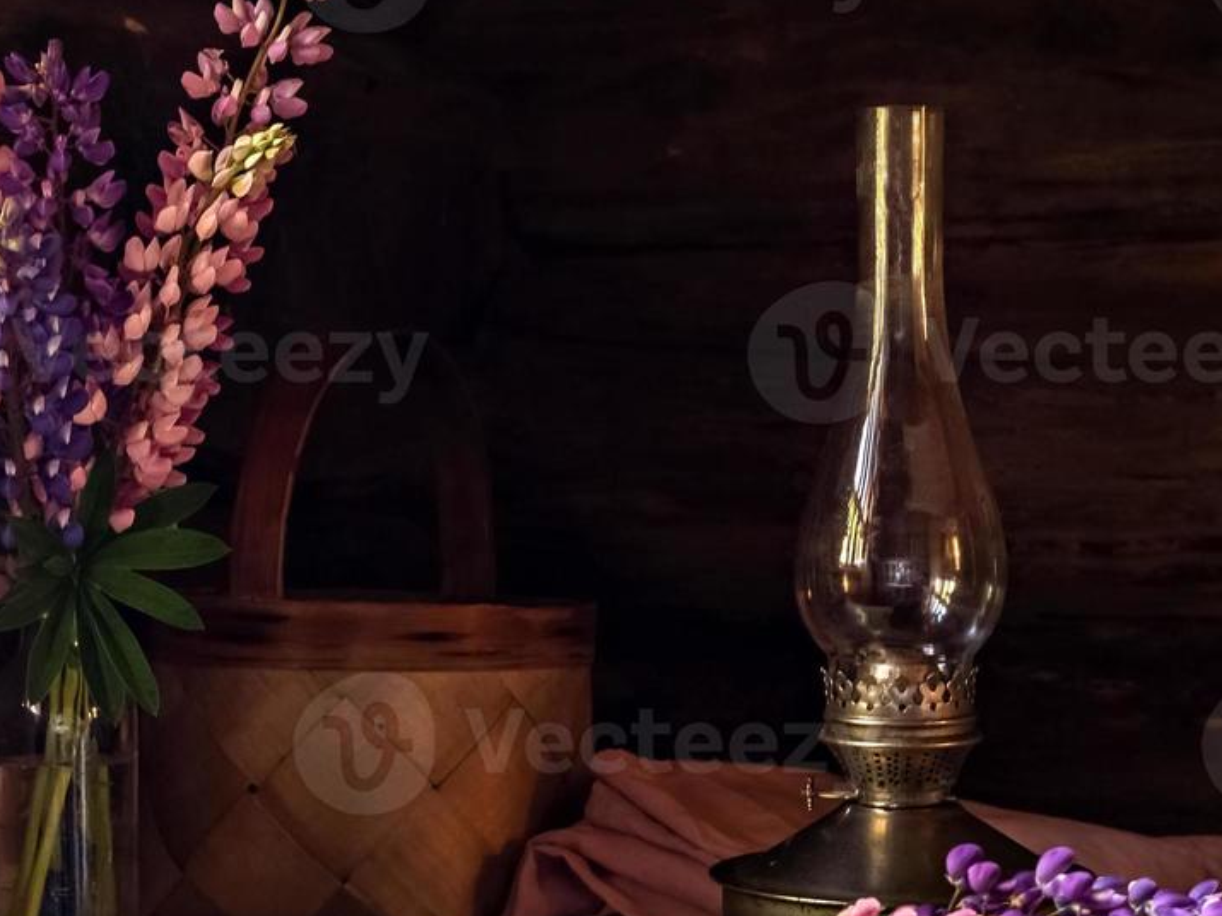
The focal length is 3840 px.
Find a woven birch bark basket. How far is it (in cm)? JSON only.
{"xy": [358, 730], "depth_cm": 165.4}
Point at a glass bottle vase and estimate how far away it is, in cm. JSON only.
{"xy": [58, 858], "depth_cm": 153.5}
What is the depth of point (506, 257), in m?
2.121
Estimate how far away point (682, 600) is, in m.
2.069
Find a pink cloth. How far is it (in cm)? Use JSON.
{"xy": [742, 812], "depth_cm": 178.0}
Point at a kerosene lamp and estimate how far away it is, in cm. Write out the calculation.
Pixel: (886, 581)
Edge pixels: (855, 898), (932, 113)
Size in the image = sqrt((932 - 855)^2 + (898 - 113)^2) = 789 px
Physical size ≈ 31.3 cm
Distance = focal length * physical size / size in the image = 3840 * 31.3 / 789 = 152.3 cm
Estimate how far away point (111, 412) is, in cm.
156.5
